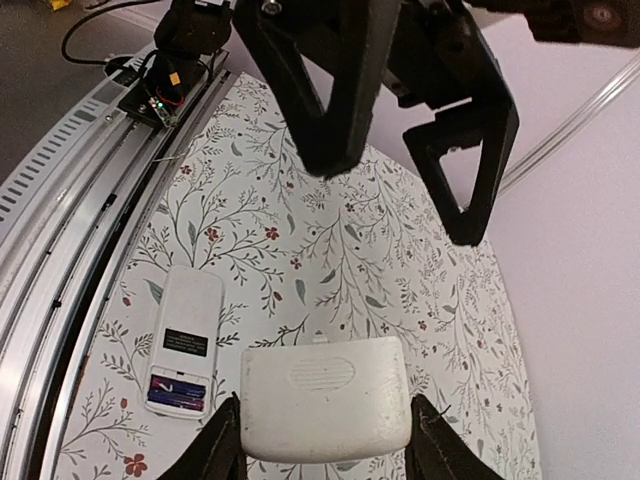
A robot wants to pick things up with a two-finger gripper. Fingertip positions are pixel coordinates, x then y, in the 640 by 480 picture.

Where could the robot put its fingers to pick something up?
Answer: [[139, 331], [223, 351]]

